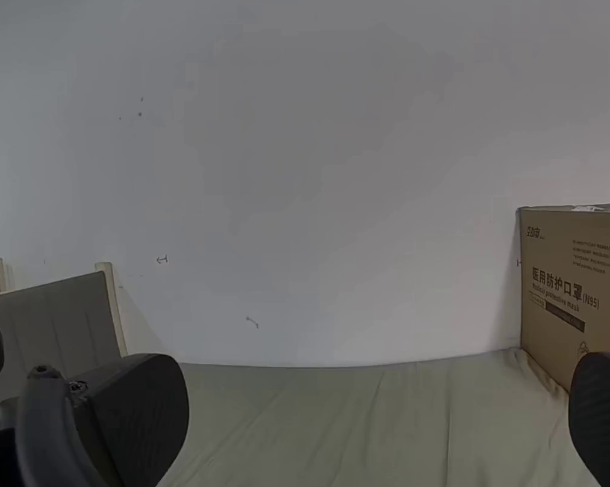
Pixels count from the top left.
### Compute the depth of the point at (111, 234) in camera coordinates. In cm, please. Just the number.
125

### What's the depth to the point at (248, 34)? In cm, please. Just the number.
106

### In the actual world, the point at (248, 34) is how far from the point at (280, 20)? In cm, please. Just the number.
13

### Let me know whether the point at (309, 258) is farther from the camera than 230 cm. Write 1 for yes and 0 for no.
0

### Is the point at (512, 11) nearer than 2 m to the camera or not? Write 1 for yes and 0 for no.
1

